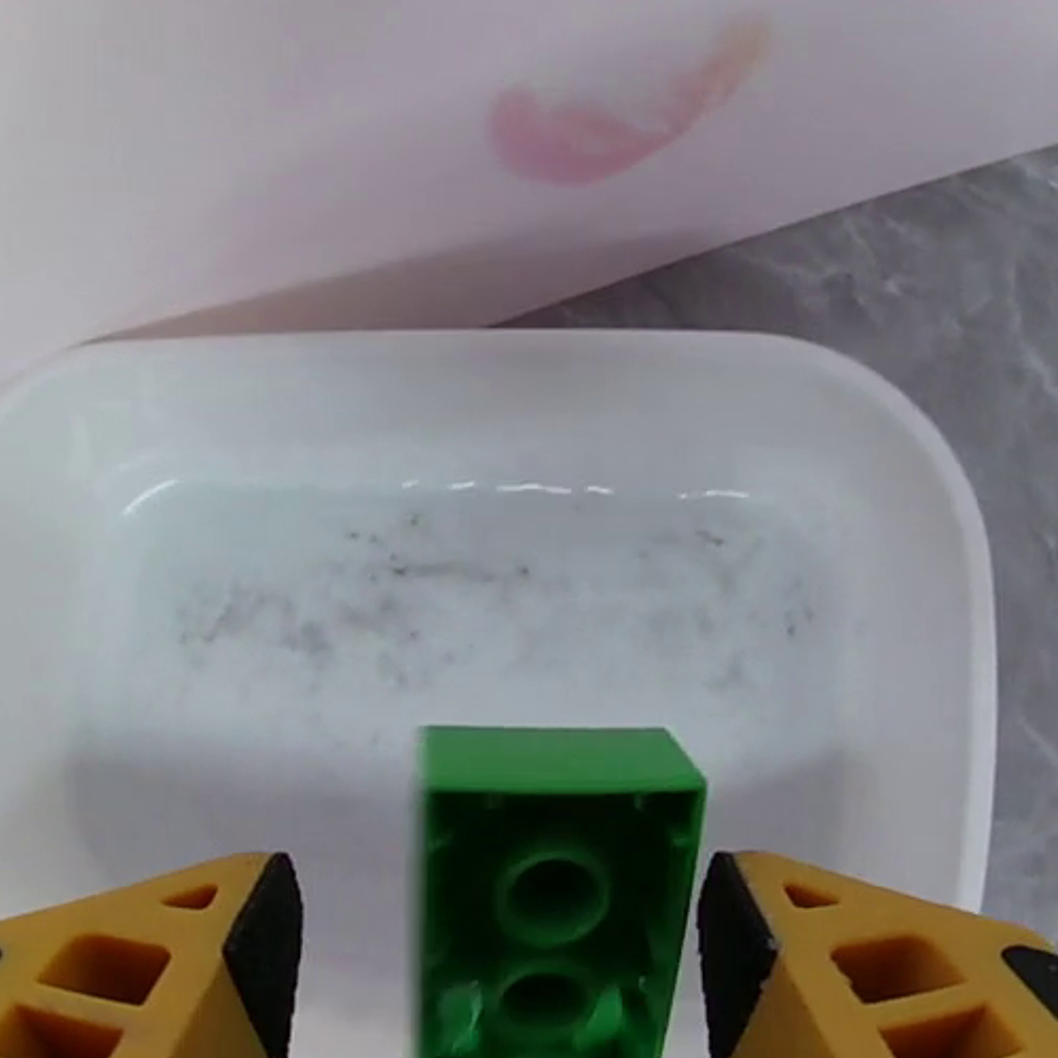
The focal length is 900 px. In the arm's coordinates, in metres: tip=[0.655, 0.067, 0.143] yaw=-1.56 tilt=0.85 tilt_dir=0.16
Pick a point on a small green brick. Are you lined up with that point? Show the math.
Small green brick: pixel (561, 832)
Going straight down, the gripper lands at: (512, 898)
Error right in the image ≈ 0.006 m
Error up in the image ≈ 0.008 m
Image right, in the arm's axes = (cos(yaw), sin(yaw)) = (cos(-1.56), sin(-1.56)) = (0.011, -1.000)
Image up, in the arm's axes = (-sin(yaw), cos(yaw)) = (1.000, 0.011)
Move = error right · image right + error up · image up = 0.006 · (0.011, -1.000) + 0.008 · (1.000, 0.011) = (0.008, -0.006) m
Goal = tip + move = (0.655, 0.067) + (0.008, -0.006) = (0.663, 0.061) m
Length of the move = √(0.008² + (-0.006)²) = 0.010 m
Lined up (within 0.02 m)? 0.010 < 0.02, so yes
